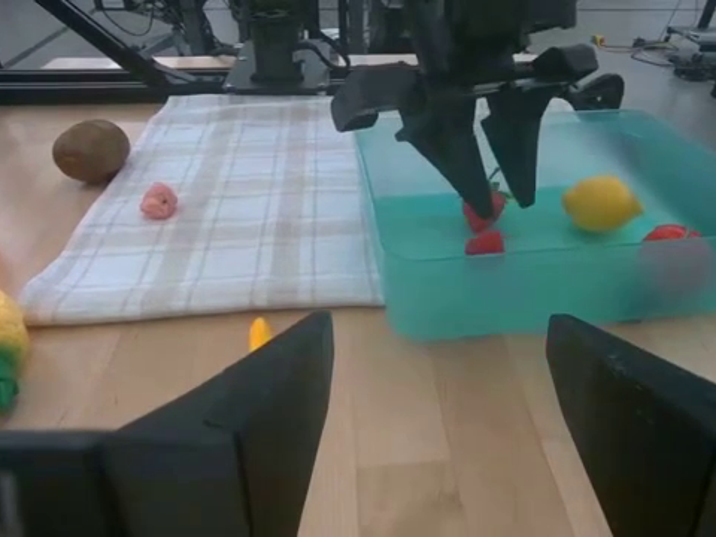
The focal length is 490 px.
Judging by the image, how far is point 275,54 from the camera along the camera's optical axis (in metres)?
0.580

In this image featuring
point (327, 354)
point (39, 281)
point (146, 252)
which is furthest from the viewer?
point (146, 252)

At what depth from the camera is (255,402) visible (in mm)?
68

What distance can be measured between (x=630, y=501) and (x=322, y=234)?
1.043 feet

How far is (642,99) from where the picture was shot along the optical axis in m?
2.885

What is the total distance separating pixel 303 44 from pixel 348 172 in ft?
0.761

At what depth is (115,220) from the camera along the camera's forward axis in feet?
1.305

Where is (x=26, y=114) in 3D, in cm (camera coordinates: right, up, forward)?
(-38.2, 17.8, 57.9)

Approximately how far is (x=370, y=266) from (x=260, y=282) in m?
0.077

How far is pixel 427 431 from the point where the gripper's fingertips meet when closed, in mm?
159

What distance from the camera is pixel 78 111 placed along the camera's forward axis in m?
0.585

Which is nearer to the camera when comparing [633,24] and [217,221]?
[217,221]

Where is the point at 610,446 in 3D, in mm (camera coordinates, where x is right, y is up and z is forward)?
(42, -30, 78)

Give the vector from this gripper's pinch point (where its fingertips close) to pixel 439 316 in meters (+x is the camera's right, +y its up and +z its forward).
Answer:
(0.029, -0.010, 0.169)

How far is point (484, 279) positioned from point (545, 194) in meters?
0.205

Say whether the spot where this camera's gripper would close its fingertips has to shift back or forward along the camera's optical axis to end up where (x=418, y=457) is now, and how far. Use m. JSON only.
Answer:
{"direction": "forward", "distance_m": 0.132}

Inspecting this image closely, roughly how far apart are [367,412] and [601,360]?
195 millimetres

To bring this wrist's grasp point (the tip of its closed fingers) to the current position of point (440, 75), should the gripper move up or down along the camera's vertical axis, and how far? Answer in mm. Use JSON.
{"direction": "up", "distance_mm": 132}

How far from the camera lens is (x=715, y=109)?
2.751 m

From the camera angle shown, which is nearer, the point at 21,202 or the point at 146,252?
the point at 146,252

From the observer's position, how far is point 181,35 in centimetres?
182.7

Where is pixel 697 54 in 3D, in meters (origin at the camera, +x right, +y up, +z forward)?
(2.408, 1.519, 3.238)

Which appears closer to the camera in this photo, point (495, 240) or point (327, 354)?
point (327, 354)

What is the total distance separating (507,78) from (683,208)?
18.7 centimetres

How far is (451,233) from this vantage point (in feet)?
1.244

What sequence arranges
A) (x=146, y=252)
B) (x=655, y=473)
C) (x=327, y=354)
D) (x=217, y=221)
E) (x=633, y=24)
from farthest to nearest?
(x=633, y=24) > (x=217, y=221) > (x=146, y=252) > (x=327, y=354) > (x=655, y=473)

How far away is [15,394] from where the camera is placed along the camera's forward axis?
0.267 metres
